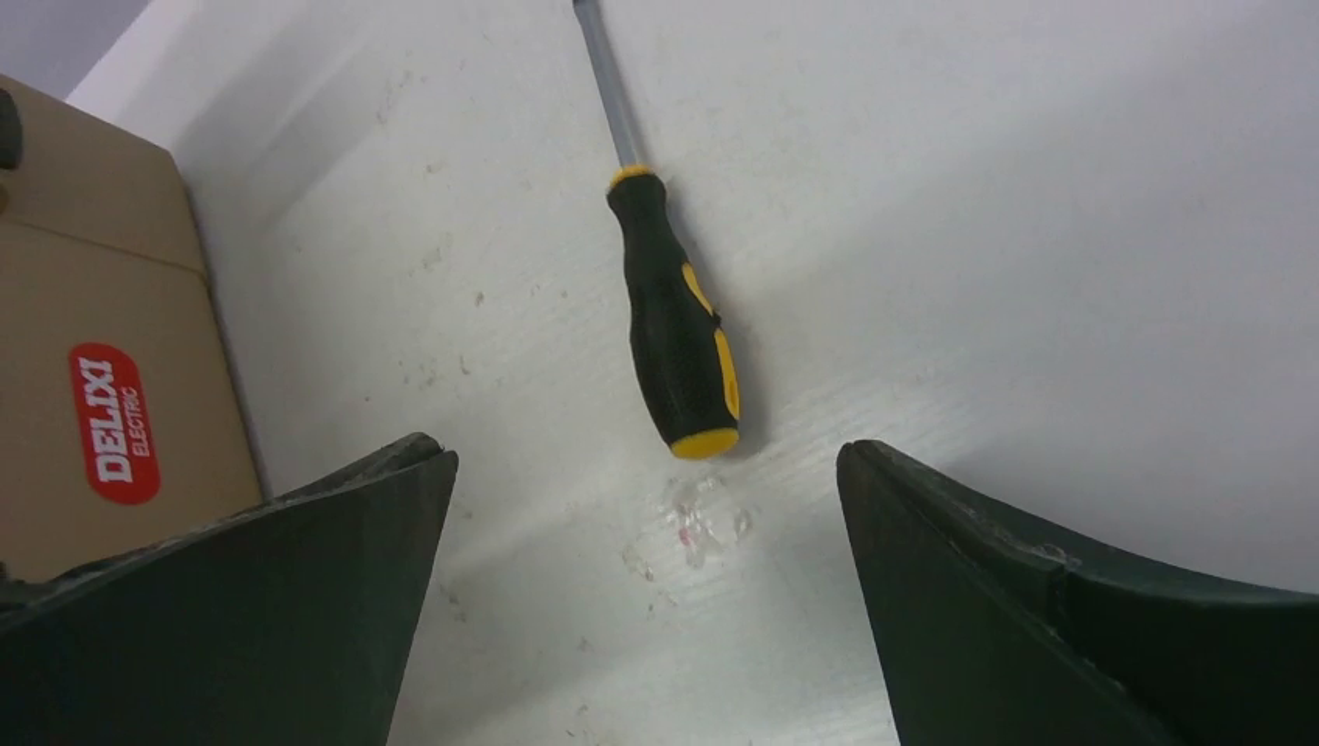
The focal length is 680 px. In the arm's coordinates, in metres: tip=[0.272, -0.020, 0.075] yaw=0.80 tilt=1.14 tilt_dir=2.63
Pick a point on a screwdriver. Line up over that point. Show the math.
Screwdriver: at (677, 333)
Going straight down, the gripper lands at: (745, 469)
Error right in the image ≈ -0.011 m
Error up in the image ≈ 0.039 m
Image right, in the arm's axes = (cos(yaw), sin(yaw)) = (cos(0.80), sin(0.80)) = (0.697, 0.717)
Image up, in the arm's axes = (-sin(yaw), cos(yaw)) = (-0.717, 0.697)
Move = error right · image right + error up · image up = -0.011 · (0.697, 0.717) + 0.039 · (-0.717, 0.697) = (-0.036, 0.019) m
Target = tip + move = (0.272, -0.020) + (-0.036, 0.019) = (0.236, -0.001) m
Length of the move = √((-0.036)² + 0.019²) = 0.041 m
Lined up already (within 0.02 m)? 0.041 ≥ 0.02, so no
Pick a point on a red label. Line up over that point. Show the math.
Red label: at (112, 425)
Going straight down, the gripper lands at: (745, 469)
Error right in the image ≈ -0.235 m
Error up in the image ≈ 0.019 m
Image right, in the arm's axes = (cos(yaw), sin(yaw)) = (cos(0.80), sin(0.80)) = (0.697, 0.717)
Image up, in the arm's axes = (-sin(yaw), cos(yaw)) = (-0.717, 0.697)
Move = error right · image right + error up · image up = -0.235 · (0.697, 0.717) + 0.019 · (-0.717, 0.697) = (-0.177, -0.155) m
Target = tip + move = (0.272, -0.020) + (-0.177, -0.155) = (0.095, -0.175) m
Length of the move = √((-0.177)² + (-0.155)²) = 0.235 m
Lined up already (within 0.02 m)? 0.235 ≥ 0.02, so no
